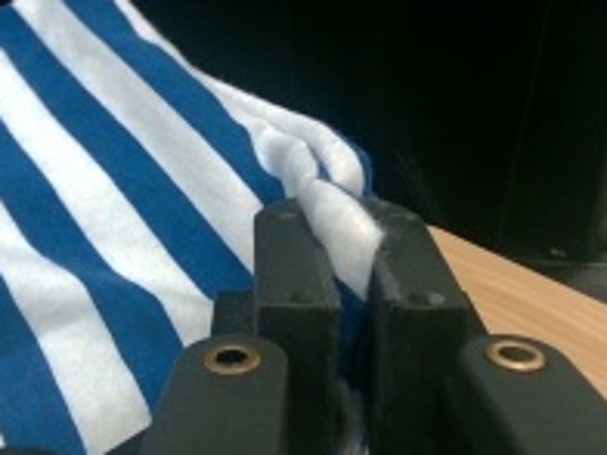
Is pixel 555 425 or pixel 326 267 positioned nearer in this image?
pixel 555 425

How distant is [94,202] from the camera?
13.6cm

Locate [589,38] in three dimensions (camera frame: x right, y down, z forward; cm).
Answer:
(51.0, -33.5, 123.5)

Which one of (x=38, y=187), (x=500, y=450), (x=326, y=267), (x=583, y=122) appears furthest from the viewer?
(x=583, y=122)

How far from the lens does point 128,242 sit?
13.0 centimetres

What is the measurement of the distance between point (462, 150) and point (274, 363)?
4.509 ft

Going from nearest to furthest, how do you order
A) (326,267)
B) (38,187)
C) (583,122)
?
(326,267) → (38,187) → (583,122)

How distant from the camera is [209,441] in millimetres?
59

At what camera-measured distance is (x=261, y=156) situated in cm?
13.3

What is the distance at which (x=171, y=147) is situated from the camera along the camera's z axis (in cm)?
14.1

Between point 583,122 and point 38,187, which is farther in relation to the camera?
point 583,122

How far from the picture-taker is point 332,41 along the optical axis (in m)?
1.356

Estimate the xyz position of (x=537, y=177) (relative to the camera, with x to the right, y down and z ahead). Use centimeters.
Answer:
(46.6, -9.7, 136.6)

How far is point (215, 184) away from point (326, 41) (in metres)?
1.265

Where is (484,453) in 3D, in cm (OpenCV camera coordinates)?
(1.8, 2.2, 6.5)

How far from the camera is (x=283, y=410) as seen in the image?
6.4cm

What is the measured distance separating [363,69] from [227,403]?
1435 millimetres

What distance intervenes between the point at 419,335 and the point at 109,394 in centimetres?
5.9

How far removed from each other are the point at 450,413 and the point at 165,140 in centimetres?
9.1

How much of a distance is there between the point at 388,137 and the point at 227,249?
1398mm

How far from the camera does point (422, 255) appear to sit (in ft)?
0.292

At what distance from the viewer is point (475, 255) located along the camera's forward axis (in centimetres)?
49.9

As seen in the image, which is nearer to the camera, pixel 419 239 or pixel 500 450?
pixel 500 450
